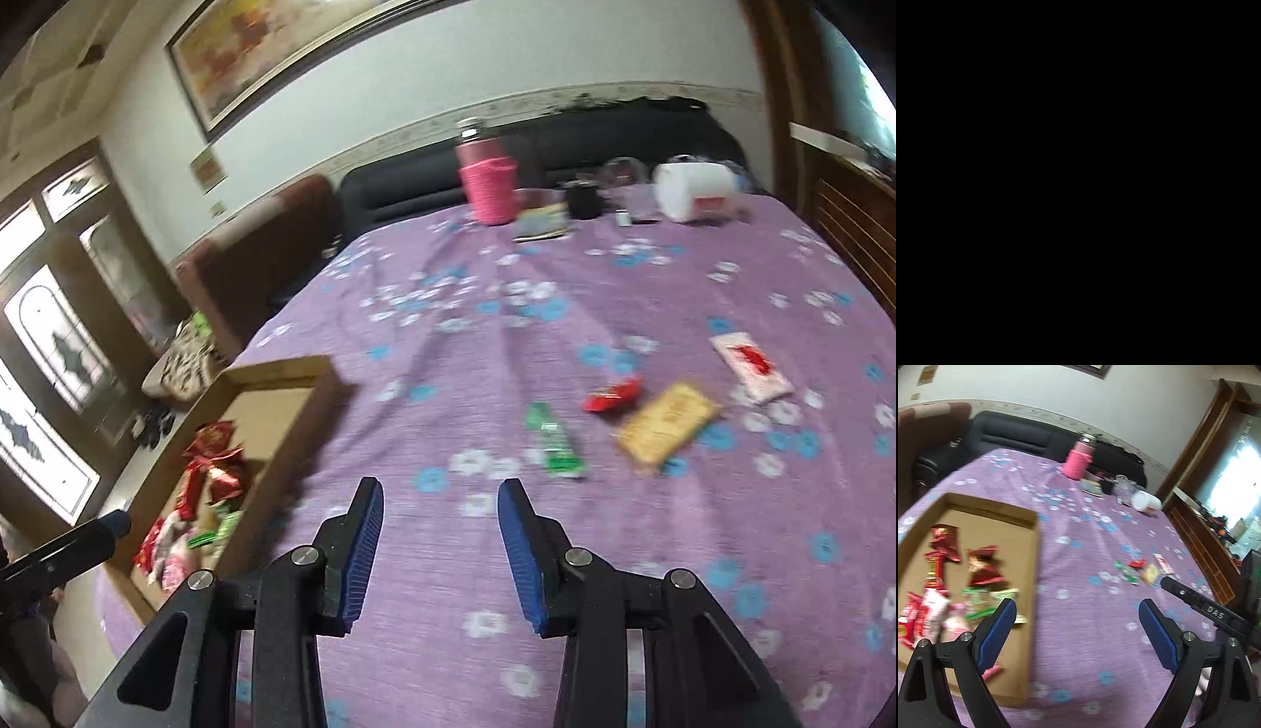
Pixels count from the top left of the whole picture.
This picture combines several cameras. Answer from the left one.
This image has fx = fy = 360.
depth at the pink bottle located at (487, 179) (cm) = 51.2
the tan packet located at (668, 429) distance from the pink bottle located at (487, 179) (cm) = 46.4
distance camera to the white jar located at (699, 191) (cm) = 34.6
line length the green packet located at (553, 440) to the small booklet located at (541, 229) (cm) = 35.7
